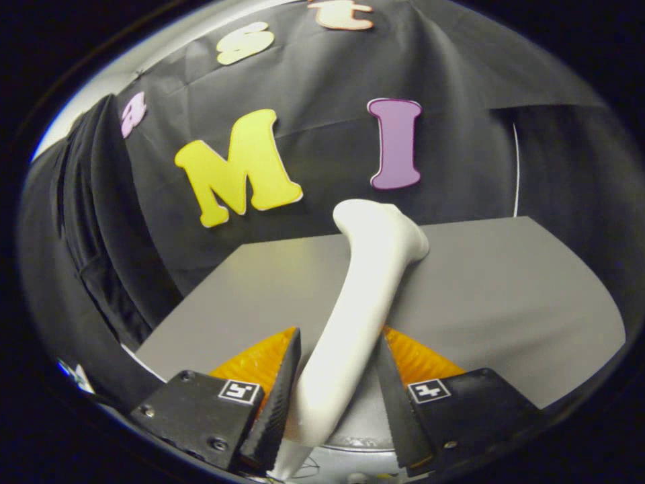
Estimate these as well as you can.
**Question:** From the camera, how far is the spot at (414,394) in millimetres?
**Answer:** ~58 mm

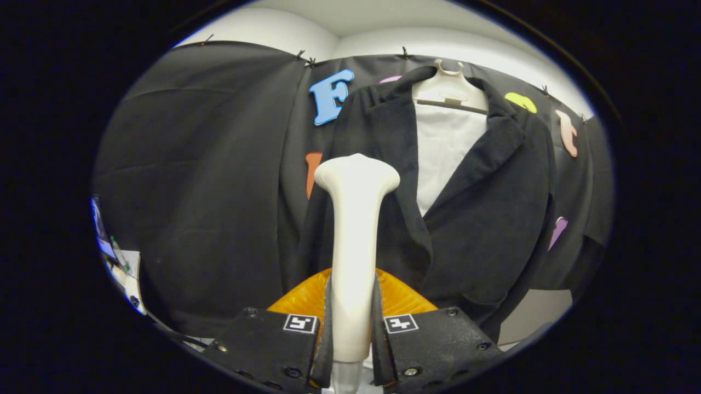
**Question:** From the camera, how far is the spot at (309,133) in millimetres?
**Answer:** ~826 mm

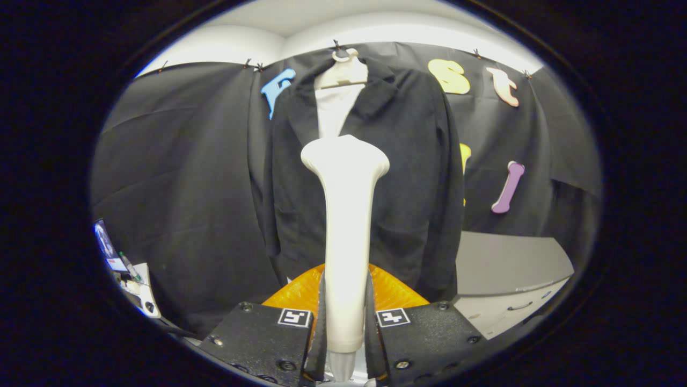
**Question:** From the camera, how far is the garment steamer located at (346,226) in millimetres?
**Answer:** ~126 mm

